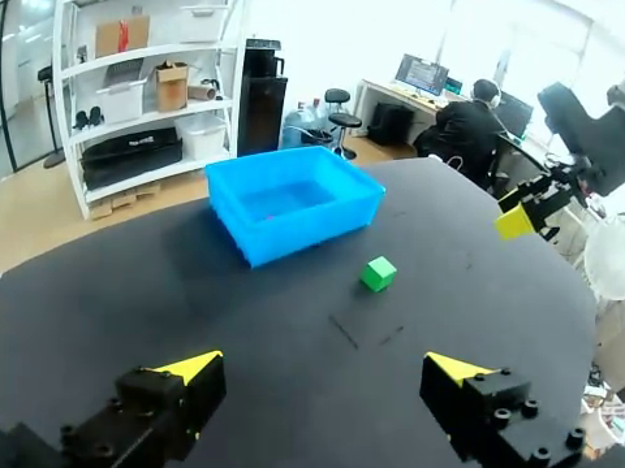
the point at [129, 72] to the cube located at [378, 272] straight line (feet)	6
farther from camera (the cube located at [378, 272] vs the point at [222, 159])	point at [222, 159]
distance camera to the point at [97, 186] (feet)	4
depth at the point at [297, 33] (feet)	6
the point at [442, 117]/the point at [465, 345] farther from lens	point at [442, 117]
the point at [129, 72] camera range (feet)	4
